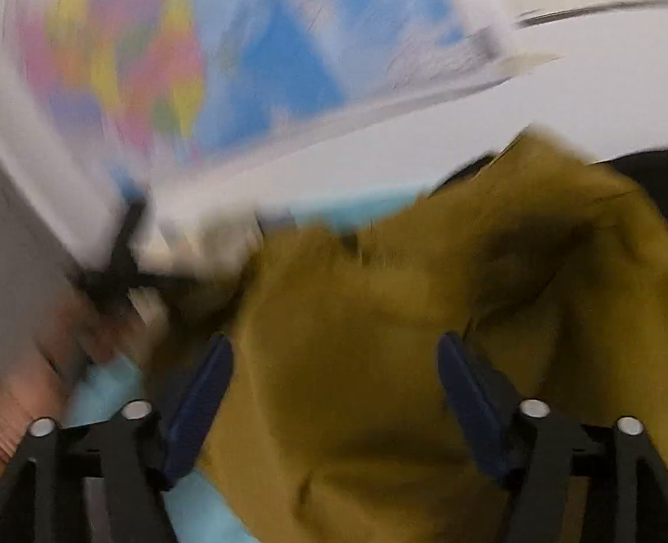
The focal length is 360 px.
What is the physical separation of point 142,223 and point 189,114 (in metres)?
0.181

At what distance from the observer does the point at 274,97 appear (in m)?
0.373

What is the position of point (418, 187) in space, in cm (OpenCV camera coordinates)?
(9.8, -9.6, 40.0)

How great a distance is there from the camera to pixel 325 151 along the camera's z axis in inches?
16.22

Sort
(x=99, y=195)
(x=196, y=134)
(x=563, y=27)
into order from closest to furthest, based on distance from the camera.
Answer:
(x=563, y=27) < (x=196, y=134) < (x=99, y=195)

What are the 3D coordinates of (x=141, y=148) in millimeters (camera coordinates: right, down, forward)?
(-345, -215, 551)

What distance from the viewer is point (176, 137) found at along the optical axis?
0.488m

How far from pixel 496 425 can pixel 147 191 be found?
2.452 feet

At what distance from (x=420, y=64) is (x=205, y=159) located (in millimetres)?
352

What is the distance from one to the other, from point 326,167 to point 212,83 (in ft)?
0.596

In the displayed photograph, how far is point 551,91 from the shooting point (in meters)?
0.245

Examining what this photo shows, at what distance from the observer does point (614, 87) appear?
208mm

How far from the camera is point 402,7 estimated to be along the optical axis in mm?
244

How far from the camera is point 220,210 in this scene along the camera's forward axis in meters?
0.597

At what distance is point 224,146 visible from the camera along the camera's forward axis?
18.44 inches

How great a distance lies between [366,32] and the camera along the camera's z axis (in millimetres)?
276

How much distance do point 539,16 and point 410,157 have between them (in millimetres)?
207

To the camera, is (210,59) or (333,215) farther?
(333,215)

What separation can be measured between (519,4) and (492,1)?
22 mm

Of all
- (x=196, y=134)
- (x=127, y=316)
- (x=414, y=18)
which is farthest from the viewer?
(x=196, y=134)

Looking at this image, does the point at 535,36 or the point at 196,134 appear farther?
the point at 196,134

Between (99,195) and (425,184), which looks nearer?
(425,184)

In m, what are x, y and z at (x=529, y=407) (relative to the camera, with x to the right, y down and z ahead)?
(0.044, 0.031, 0.070)
